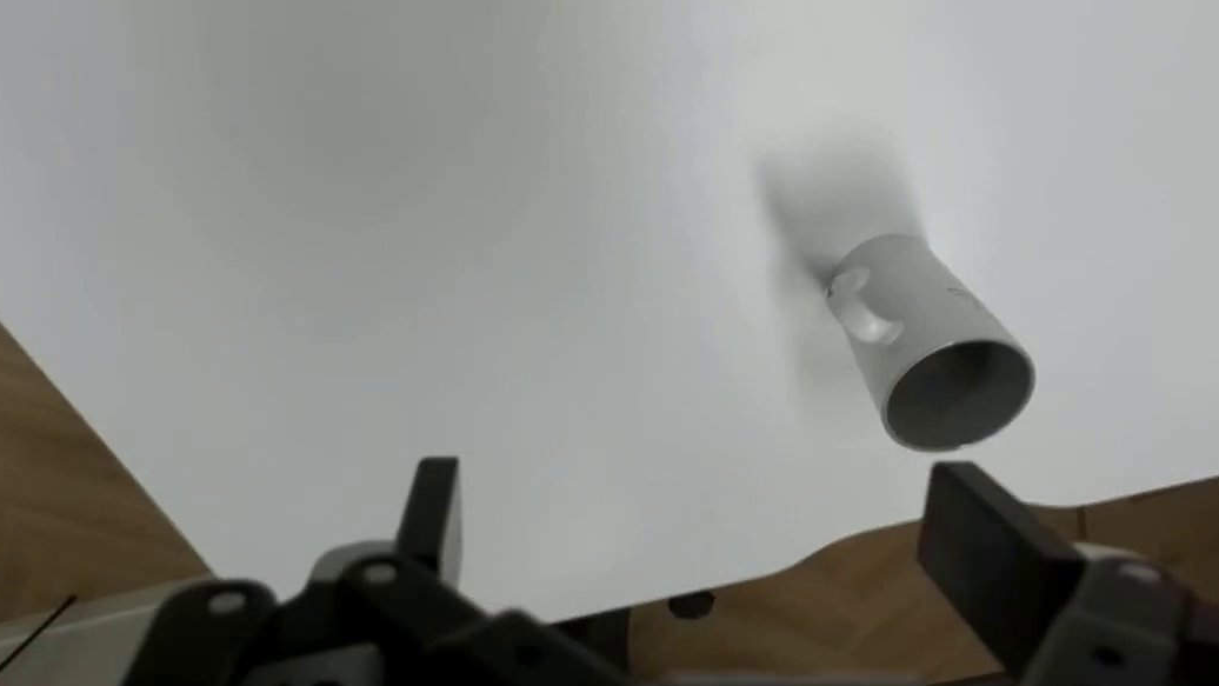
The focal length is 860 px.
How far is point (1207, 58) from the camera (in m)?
0.494
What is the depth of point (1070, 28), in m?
0.481
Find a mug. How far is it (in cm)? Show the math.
Location: (910, 351)
Edge pixels: (869, 390), (975, 297)
Size in pixels = √((975 - 869)² + (390 - 297)²) = 141 px
True size ≈ 7.8 cm
Depth = focal length · true size / size in pixels = 860 · 7.8 / 141 = 47.6 cm
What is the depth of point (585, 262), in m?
0.569
